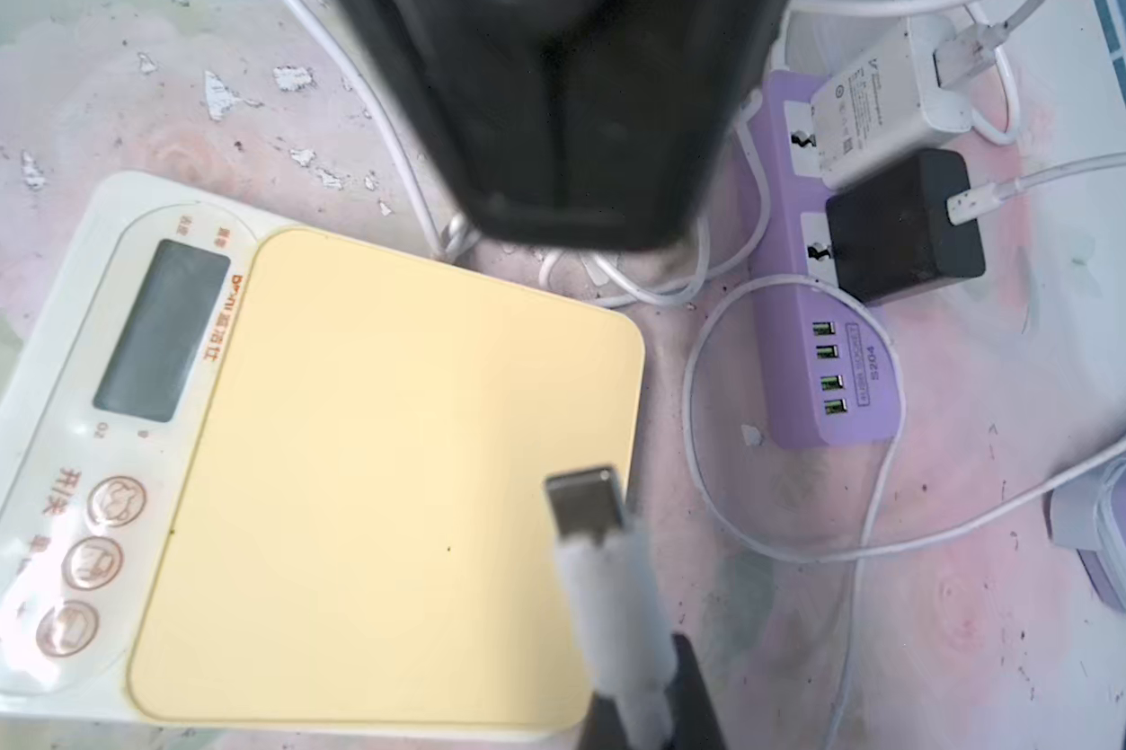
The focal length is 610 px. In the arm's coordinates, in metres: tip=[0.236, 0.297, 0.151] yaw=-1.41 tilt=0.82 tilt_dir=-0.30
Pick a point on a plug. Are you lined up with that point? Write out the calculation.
Plug: pixel (583, 499)
Spot straight below the gripper: (488, 571)
Gap right in the image ≈ -0.016 m (measured in the arm's xy plane; from this camera angle, the point appears right of the landing spot)
Gap up in the image ≈ 0.023 m
Image right, in the arm's axes = (cos(yaw), sin(yaw)) = (cos(-1.41), sin(-1.41)) = (0.160, -0.987)
Image up, in the arm's axes = (-sin(yaw), cos(yaw)) = (0.987, 0.160)
Move = gap right × image right + gap up × image up = -0.016 × (0.160, -0.987) + 0.023 × (0.987, 0.160) = (0.020, 0.019) m
Target = tip + move = (0.236, 0.297) + (0.020, 0.019) = (0.256, 0.316) m
Distance to move = √(0.020² + 0.019²) = 0.028 m
Lined up (within 0.02 m)? 0.028 ≥ 0.02, so no
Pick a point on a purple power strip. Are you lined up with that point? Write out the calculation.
Purple power strip: pixel (826, 356)
Spot straight below the gripper: (488, 571)
Gap right in the image ≈ 0.142 m
Gap up in the image ≈ 0.076 m
Image right, in the arm's axes = (cos(yaw), sin(yaw)) = (cos(-1.41), sin(-1.41)) = (0.160, -0.987)
Image up, in the arm's axes = (-sin(yaw), cos(yaw)) = (0.987, 0.160)
Move = gap right × image right + gap up × image up = 0.142 × (0.160, -0.987) + 0.076 × (0.987, 0.160) = (0.098, -0.128) m
Target = tip + move = (0.236, 0.297) + (0.098, -0.128) = (0.334, 0.169) m
Distance to move = √(0.098² + (-0.128)²) = 0.161 m
Lined up (within 0.02 m)? 0.161 ≥ 0.02, so no
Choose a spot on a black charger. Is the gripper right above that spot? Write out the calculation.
Black charger: pixel (907, 225)
Spot straight below the gripper: (488, 571)
Gap right in the image ≈ 0.144 m
Gap up in the image ≈ 0.117 m
Image right, in the arm's axes = (cos(yaw), sin(yaw)) = (cos(-1.41), sin(-1.41)) = (0.160, -0.987)
Image up, in the arm's axes = (-sin(yaw), cos(yaw)) = (0.987, 0.160)
Move = gap right × image right + gap up × image up = 0.144 × (0.160, -0.987) + 0.117 × (0.987, 0.160) = (0.139, -0.123) m
Target = tip + move = (0.236, 0.297) + (0.139, -0.123) = (0.375, 0.174) m
Distance to move = √(0.139² + (-0.123)²) = 0.186 m
Lined up (within 0.02 m)? 0.186 ≥ 0.02, so no
